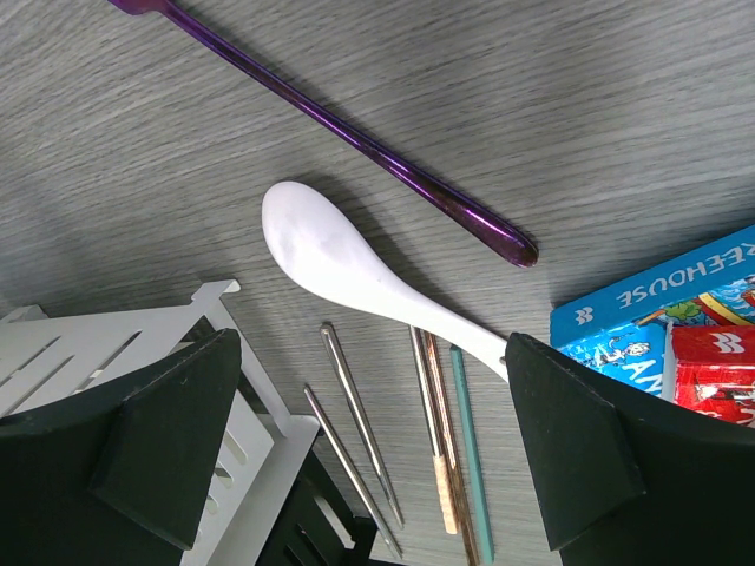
the white ceramic spoon near [354, 275] depth value - 17.4 cm.
fingertips to the purple utensil near [342, 130] - 7.0 cm.
gripper lateral delta to the white ceramic spoon near [354, 275] - 0.7 cm left.
